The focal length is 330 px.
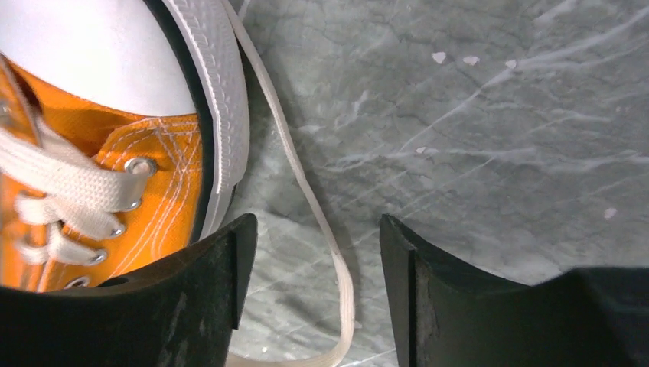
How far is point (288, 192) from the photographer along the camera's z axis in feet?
0.503

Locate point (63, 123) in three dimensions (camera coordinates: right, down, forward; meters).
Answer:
(-0.082, -0.018, 0.100)

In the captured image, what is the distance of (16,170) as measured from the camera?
0.092 meters

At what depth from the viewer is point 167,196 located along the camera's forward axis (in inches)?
4.83

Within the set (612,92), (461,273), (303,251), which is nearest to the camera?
(461,273)

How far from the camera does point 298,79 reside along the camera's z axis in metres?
0.129

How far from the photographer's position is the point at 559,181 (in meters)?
0.128

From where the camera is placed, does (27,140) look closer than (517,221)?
Yes

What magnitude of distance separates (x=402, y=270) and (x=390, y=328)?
0.092m

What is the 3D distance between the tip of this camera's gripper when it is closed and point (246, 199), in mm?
38

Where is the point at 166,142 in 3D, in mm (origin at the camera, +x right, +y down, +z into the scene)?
(-54, -13, 108)

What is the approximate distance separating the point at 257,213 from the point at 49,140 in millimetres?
86

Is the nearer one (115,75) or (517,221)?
(115,75)

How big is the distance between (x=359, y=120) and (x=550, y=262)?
106 millimetres

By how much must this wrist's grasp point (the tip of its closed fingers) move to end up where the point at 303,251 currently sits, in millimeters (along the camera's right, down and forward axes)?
(-8, 16, 19)

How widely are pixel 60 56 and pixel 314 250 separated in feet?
0.402

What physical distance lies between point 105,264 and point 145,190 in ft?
0.146

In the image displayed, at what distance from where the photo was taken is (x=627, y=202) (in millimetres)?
127

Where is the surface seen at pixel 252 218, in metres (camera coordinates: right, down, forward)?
(-0.037, 0.017, 0.157)

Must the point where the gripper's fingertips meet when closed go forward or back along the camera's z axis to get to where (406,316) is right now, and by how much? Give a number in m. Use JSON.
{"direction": "back", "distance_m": 0.044}

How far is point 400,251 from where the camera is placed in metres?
0.110

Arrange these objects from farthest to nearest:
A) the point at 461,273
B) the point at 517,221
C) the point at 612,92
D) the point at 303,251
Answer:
1. the point at 303,251
2. the point at 517,221
3. the point at 612,92
4. the point at 461,273

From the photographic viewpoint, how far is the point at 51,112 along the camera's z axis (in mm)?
100

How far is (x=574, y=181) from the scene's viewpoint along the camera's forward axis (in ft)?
0.417

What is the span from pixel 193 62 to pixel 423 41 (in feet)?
0.249

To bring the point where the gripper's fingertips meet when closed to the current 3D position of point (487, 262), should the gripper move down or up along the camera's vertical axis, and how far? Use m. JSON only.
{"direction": "down", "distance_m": 0.018}

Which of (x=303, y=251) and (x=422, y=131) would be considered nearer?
(x=422, y=131)
